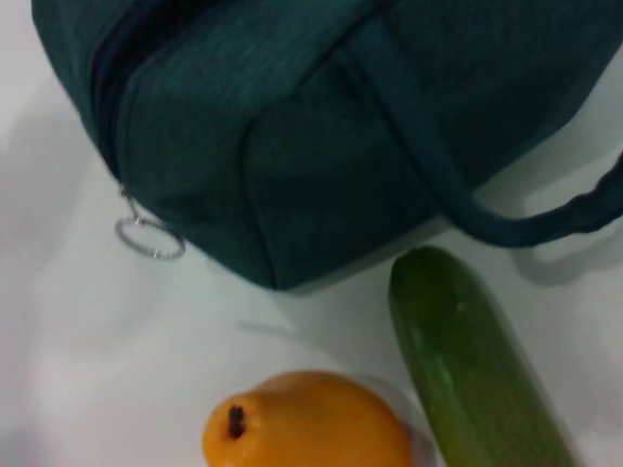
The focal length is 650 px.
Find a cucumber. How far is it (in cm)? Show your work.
Location: (488, 412)
Endpoints: (420, 398), (513, 348)
Size in pixels = sqrt((513 - 420)**2 + (398 - 348)**2) = 106 px
Actual size ~ 4.4 cm
Depth = focal length * actual size / size in pixels = 650 * 4.4 / 106 = 27.0 cm
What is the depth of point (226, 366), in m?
0.335
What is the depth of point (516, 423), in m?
0.254
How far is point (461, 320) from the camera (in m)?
0.275
